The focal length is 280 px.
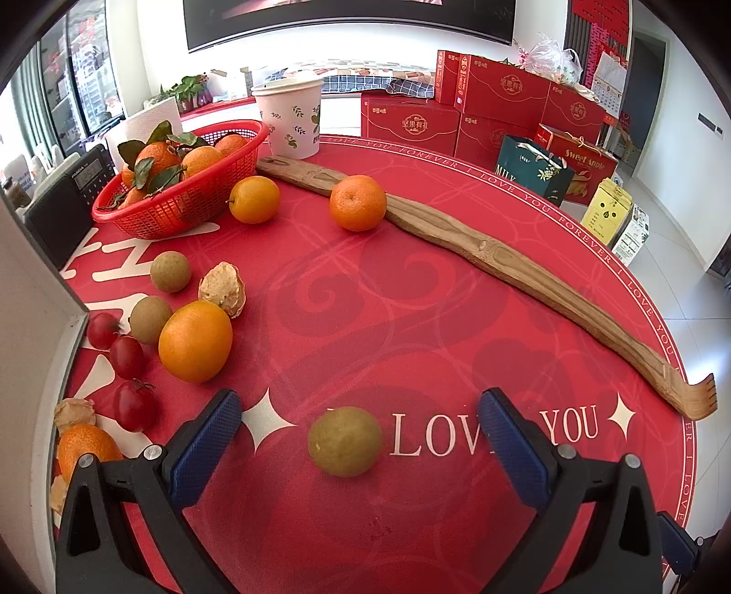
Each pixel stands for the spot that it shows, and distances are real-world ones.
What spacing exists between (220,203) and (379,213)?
0.384 feet

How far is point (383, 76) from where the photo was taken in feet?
3.11

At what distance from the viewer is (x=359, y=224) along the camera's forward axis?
6.26 inches

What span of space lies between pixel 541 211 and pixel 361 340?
0.21 meters

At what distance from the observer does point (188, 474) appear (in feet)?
0.20

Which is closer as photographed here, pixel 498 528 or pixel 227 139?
pixel 498 528

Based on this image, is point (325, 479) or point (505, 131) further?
point (505, 131)

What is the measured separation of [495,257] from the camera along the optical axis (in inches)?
5.94

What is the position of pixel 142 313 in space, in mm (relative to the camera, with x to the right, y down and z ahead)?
(-107, 1, 110)

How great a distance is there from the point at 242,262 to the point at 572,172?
3.784 ft

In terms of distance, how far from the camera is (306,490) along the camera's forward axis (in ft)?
0.30

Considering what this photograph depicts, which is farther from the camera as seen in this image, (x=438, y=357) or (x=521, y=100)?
(x=521, y=100)

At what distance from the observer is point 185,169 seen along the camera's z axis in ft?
0.46

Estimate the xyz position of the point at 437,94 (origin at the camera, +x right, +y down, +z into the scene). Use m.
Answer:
(0.370, -1.013, 0.978)

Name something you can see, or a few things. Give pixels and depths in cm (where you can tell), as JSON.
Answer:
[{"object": "green-brown kiwi", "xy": [345, 441], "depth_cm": 8.2}, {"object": "long wooden back-scratcher", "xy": [494, 255], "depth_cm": 15.2}, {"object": "round red table", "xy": [411, 311], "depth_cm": 13.8}, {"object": "wooden stick", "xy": [426, 222], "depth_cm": 16.8}, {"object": "black radio", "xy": [68, 192]}, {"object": "white patterned cup", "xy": [291, 119], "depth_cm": 20.5}]

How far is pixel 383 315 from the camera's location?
0.14 meters

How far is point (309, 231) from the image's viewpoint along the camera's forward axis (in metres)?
0.17

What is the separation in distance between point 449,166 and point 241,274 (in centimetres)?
21.8
